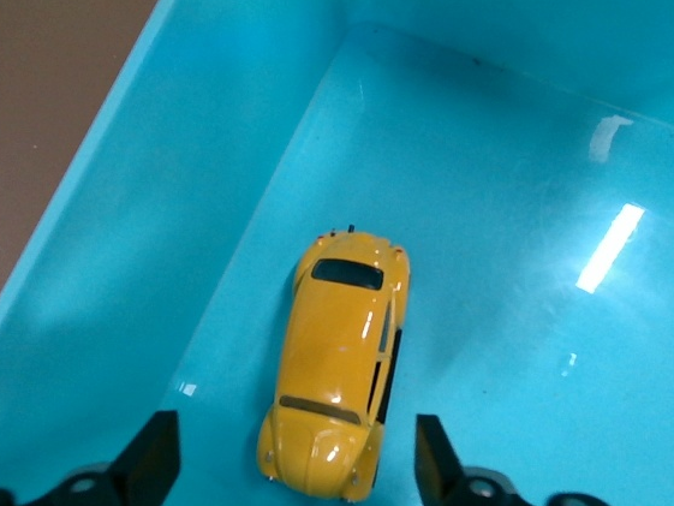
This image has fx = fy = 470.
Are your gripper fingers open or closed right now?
They're open.
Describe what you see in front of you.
A yellow toy car shaped like a Beetle sits in a blue plastic bin, with the two black fingers of my gripper at the bottom of the view and a brown surface outside the bin.
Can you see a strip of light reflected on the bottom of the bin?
Yes, on the right side.
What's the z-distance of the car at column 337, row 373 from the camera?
roughly 16.3 centimetres
